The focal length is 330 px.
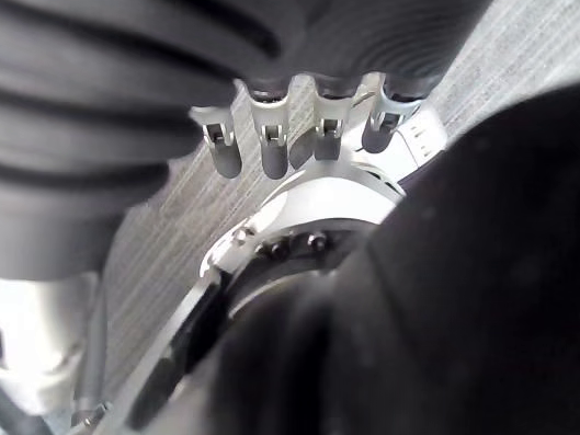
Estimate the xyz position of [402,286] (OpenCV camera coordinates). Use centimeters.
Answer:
(2.4, 1.5, 7.0)

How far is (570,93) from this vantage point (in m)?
0.07

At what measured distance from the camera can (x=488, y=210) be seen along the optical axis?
0.07 metres

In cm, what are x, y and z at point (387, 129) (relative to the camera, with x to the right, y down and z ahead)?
(4.2, -3.8, 14.9)

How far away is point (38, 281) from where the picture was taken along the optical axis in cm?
9.8

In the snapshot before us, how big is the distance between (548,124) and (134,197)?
9.1 centimetres

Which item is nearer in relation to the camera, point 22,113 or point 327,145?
point 22,113

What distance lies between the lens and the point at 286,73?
8.3cm

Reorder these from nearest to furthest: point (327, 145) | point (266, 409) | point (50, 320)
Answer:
point (266, 409)
point (50, 320)
point (327, 145)

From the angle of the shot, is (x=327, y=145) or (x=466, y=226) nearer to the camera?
(x=466, y=226)

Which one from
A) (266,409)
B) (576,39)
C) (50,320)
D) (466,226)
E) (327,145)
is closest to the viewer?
(266,409)

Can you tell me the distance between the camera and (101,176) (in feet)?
0.22

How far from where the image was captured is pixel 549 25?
50.8cm

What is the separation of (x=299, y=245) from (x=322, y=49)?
7.4 centimetres

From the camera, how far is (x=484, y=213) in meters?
0.07

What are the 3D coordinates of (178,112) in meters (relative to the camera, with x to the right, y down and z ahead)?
(-0.022, -0.021, 0.066)

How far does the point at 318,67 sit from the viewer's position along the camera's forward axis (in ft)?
0.28

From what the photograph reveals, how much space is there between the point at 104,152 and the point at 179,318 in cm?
4.6

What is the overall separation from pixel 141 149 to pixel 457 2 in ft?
0.22

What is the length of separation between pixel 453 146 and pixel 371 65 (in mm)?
29

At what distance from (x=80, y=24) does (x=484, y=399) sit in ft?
0.26

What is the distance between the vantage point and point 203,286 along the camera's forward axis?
93mm

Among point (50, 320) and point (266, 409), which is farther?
point (50, 320)
